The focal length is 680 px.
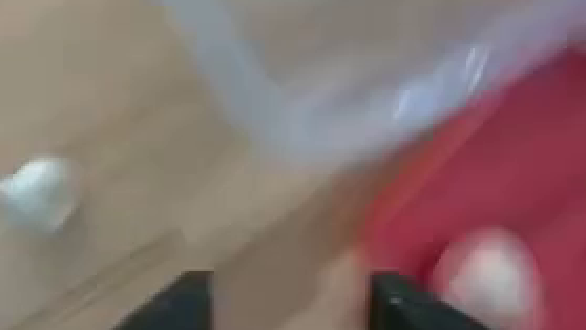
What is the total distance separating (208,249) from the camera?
332 mm

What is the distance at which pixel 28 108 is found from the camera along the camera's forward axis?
316mm

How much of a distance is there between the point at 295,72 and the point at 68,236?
0.454ft

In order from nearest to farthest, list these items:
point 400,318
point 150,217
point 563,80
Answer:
point 400,318 < point 150,217 < point 563,80

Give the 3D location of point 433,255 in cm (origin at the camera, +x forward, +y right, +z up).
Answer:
(35.7, 7.2, -4.7)

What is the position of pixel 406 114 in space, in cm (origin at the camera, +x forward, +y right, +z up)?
(35.9, 5.8, 2.6)

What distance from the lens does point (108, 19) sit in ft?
1.076

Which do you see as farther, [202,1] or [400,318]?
[202,1]

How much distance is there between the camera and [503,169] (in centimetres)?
36.9

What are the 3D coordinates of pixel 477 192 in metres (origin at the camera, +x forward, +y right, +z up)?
(0.365, 0.096, -0.015)

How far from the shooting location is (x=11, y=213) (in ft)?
1.021

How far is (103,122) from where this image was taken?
0.324m

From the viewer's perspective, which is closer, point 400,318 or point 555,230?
point 400,318

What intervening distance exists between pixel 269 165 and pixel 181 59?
0.223 ft

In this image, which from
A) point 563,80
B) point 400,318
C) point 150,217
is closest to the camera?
point 400,318

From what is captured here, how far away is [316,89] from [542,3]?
0.133 meters

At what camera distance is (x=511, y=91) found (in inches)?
14.75

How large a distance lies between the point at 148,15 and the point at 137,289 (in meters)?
0.134

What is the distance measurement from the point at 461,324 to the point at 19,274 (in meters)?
0.272

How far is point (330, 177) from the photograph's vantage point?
0.349 metres

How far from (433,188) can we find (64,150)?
0.616ft

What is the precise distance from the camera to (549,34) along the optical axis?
0.373m
